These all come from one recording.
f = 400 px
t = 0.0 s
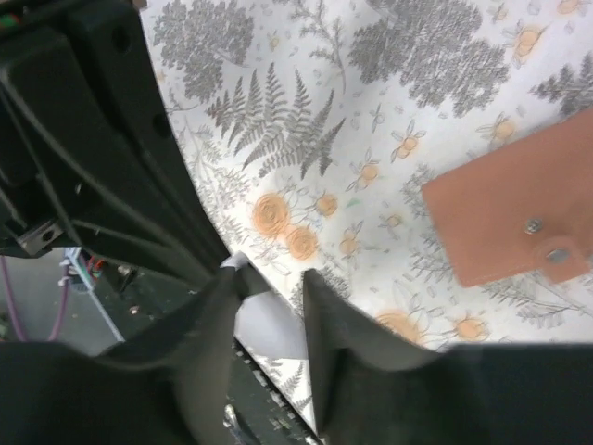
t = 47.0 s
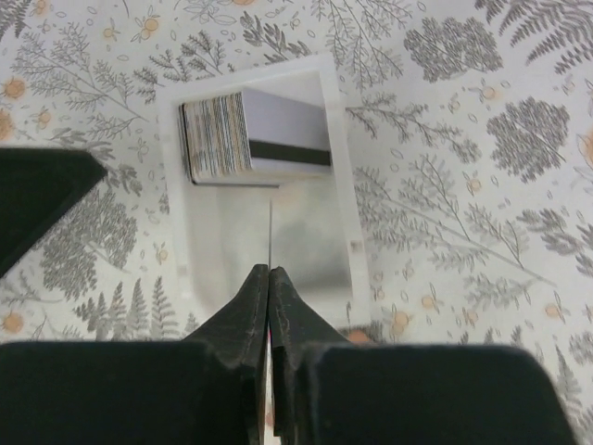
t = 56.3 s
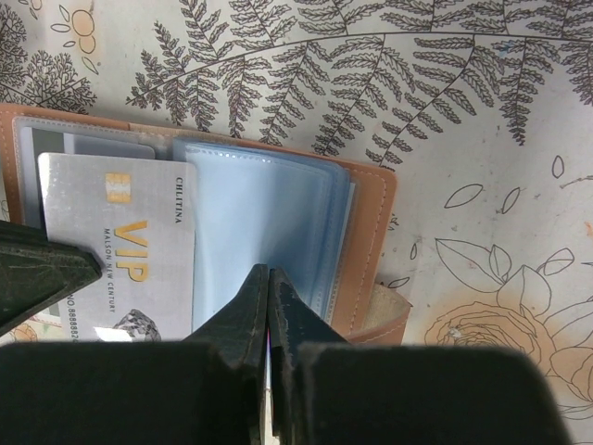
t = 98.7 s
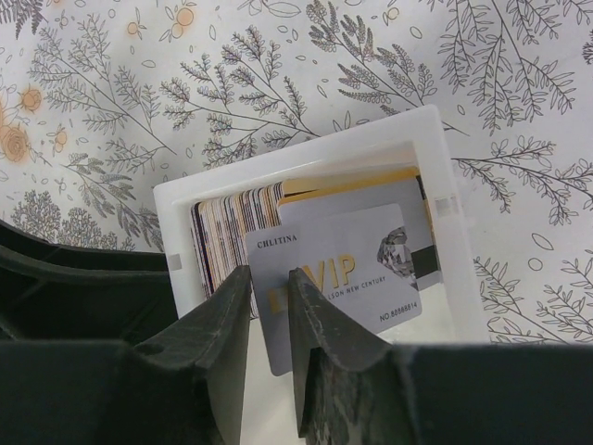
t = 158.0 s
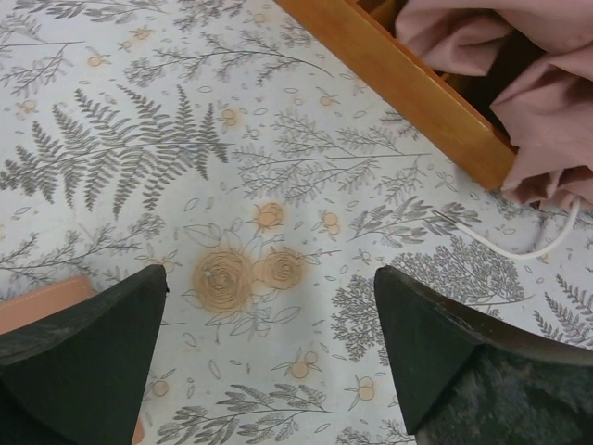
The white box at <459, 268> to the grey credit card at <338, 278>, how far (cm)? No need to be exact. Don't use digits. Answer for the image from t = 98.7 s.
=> four centimetres
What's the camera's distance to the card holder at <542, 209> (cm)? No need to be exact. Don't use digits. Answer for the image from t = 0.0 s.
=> twenty-four centimetres
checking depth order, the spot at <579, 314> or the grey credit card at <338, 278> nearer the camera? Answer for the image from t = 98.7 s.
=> the grey credit card at <338, 278>
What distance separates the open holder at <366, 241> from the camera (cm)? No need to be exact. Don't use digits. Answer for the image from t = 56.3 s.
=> fourteen centimetres
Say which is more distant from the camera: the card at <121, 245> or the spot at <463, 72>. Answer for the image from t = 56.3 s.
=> the card at <121, 245>
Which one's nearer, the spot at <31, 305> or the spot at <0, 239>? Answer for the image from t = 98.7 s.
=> the spot at <31, 305>
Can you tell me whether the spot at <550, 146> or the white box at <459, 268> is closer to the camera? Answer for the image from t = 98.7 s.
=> the white box at <459, 268>
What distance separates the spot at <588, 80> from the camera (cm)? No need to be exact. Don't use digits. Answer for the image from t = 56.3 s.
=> eleven centimetres
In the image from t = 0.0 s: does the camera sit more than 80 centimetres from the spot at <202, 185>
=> nope
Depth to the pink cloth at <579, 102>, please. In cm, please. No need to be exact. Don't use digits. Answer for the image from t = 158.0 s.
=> twenty-seven centimetres
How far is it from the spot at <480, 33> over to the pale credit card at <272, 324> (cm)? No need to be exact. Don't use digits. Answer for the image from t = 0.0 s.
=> twenty-four centimetres
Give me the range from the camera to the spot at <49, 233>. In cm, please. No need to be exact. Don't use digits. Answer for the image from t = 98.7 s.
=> thirty centimetres
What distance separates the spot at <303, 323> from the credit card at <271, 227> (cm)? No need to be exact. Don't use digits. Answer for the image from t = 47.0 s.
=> twenty-four centimetres
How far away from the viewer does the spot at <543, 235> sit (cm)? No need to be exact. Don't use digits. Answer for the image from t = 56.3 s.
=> thirteen centimetres
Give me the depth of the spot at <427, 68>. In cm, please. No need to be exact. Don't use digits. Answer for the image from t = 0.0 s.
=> thirty centimetres
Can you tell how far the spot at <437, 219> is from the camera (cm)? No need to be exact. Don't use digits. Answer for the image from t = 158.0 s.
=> thirty-two centimetres
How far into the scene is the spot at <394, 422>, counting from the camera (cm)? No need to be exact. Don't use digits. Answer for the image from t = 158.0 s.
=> twenty-seven centimetres
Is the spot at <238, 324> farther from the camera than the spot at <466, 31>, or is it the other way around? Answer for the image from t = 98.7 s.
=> the spot at <466, 31>
